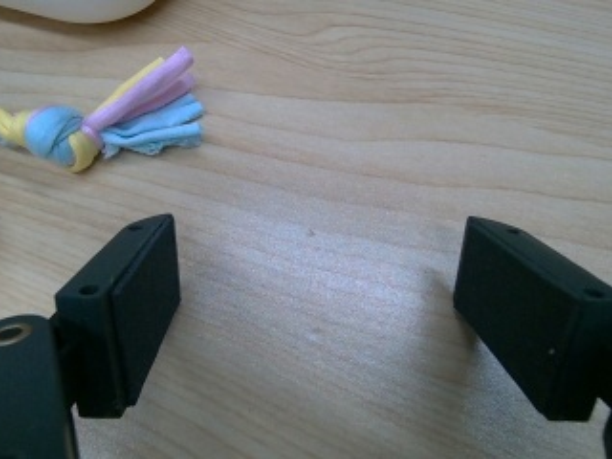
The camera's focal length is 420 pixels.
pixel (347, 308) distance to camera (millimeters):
104
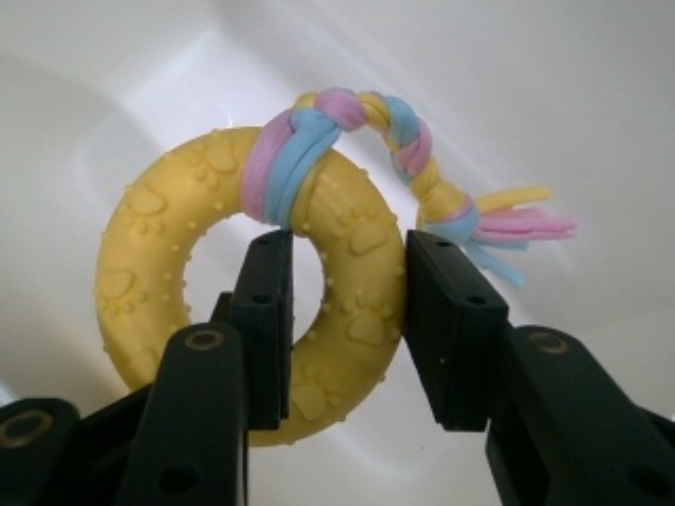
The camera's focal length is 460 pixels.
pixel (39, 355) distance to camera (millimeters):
201
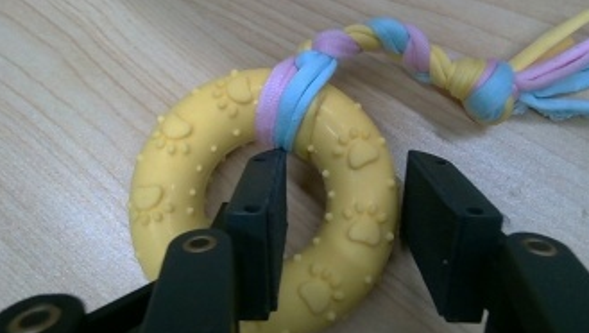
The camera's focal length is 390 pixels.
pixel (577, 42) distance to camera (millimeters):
115
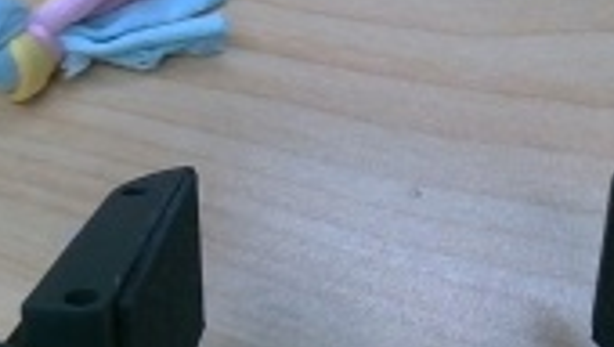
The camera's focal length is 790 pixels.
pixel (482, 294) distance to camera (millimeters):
116
